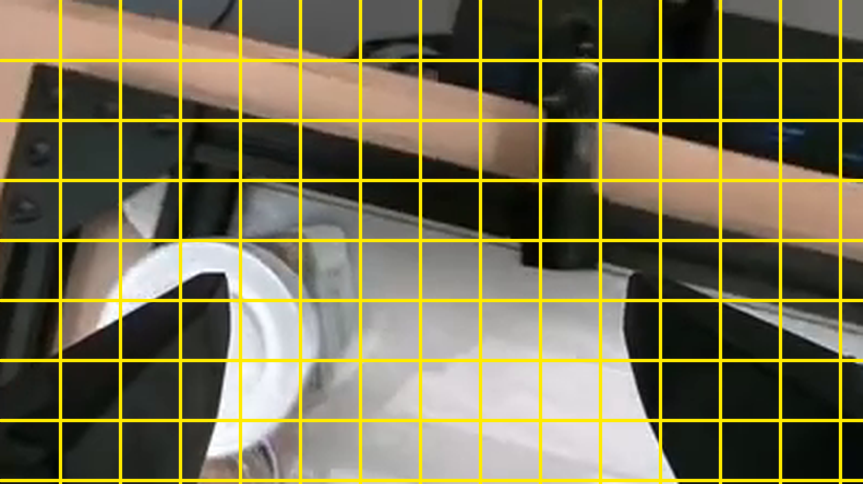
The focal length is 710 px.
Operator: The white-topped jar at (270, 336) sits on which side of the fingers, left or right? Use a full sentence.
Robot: Measured against the claw, the white-topped jar at (270, 336) lies left.
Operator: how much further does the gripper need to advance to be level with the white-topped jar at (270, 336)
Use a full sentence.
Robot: Along where the gripper points, the separation between its tips and the white-topped jar at (270, 336) is 28 millimeters.
